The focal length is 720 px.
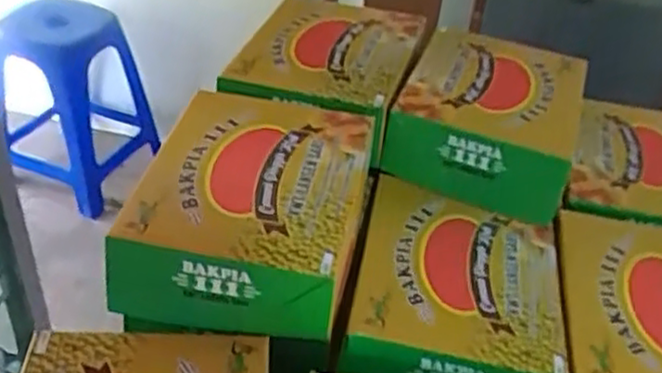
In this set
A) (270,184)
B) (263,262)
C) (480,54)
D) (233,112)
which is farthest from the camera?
(480,54)

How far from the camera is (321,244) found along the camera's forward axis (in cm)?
38.8

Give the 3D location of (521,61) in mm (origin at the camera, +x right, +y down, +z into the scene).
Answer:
(144, -95, 545)

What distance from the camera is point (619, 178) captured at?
1.728ft

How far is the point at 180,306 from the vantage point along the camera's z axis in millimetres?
397

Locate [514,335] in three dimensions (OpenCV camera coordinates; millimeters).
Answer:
(104, 85, 409)

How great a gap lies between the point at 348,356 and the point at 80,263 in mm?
1620

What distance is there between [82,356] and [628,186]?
1.275ft

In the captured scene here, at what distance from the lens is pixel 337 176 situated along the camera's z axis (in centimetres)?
43.3

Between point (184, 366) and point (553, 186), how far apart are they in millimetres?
262

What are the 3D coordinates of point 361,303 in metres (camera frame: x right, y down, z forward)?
(0.017, 0.067, 0.414)

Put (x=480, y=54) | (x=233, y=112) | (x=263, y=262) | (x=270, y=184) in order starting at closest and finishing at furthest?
(x=263, y=262) → (x=270, y=184) → (x=233, y=112) → (x=480, y=54)

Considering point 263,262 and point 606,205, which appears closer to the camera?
point 263,262

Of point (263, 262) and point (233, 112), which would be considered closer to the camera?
point (263, 262)

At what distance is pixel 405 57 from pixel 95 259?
1491 millimetres

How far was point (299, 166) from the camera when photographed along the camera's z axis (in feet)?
1.41

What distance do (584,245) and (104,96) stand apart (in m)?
1.62

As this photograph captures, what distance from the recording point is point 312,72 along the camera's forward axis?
537 millimetres

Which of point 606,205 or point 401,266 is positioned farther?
point 606,205

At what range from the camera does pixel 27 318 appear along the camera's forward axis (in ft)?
3.65

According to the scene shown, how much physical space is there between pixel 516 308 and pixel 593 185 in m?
0.15

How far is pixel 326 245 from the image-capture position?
0.39 m

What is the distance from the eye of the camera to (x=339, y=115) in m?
0.48
